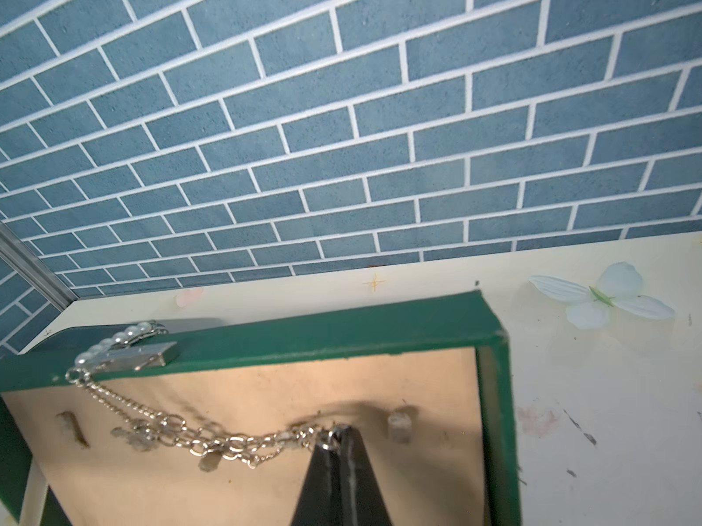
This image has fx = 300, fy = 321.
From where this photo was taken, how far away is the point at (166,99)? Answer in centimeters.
36.4 cm.
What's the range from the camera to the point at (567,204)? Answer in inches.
15.2 in.
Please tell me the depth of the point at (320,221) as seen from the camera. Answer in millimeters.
444 mm.
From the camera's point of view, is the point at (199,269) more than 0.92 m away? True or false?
False.
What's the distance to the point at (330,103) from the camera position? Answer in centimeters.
34.8 cm.
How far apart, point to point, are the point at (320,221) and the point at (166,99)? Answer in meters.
0.246 m.
